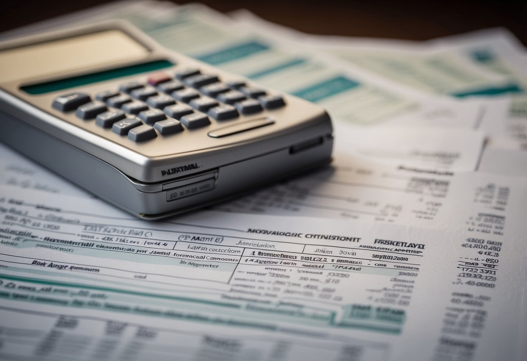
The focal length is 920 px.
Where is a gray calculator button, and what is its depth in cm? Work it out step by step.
Location: (70, 101)
Opposite edges: (51, 106), (89, 96)
Span in the image = sqrt((89 - 51)^2 + (106 - 96)^2) = 39 px
Actual span ≈ 1.2 cm
Depth = focal length * actual span / span in the image = 920 * 1.2 / 39 = 28.3 cm
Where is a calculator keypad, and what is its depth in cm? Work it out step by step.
Location: (170, 104)
Opposite edges: (53, 107), (282, 101)
Span in the image = sqrt((282 - 53)^2 + (107 - 101)^2) = 229 px
Actual span ≈ 7.3 cm
Depth = focal length * actual span / span in the image = 920 * 7.3 / 229 = 29.3 cm
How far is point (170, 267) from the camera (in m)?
0.256
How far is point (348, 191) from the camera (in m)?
0.294
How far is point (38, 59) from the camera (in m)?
0.331
